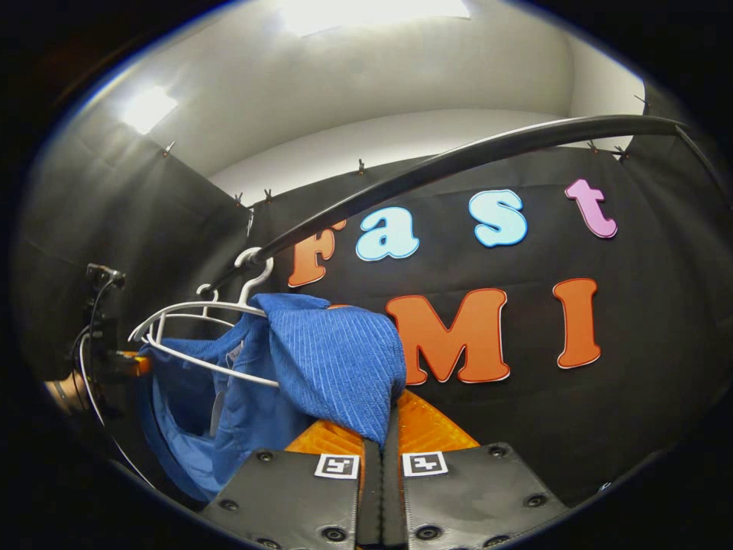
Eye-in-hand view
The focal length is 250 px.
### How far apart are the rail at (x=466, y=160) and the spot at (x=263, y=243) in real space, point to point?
It's about 48.3in.

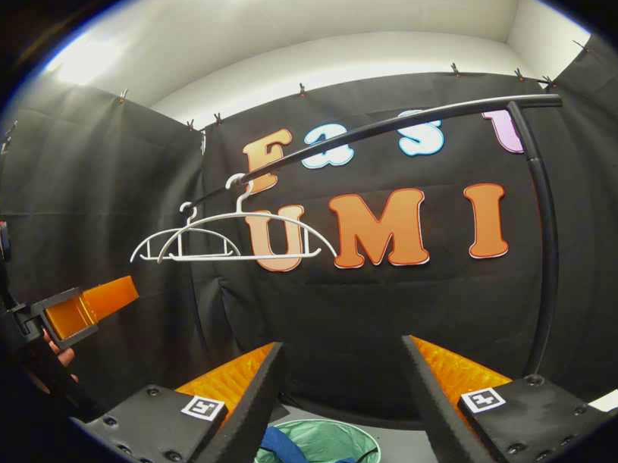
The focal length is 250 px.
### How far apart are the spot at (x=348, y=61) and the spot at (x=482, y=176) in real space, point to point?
It's about 42.9in.

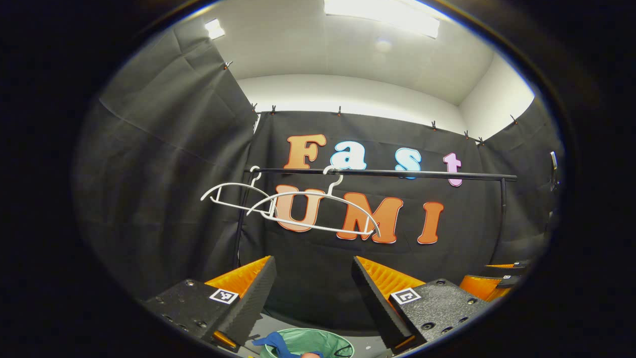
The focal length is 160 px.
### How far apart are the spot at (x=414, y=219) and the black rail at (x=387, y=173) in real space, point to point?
It's about 25.8in.

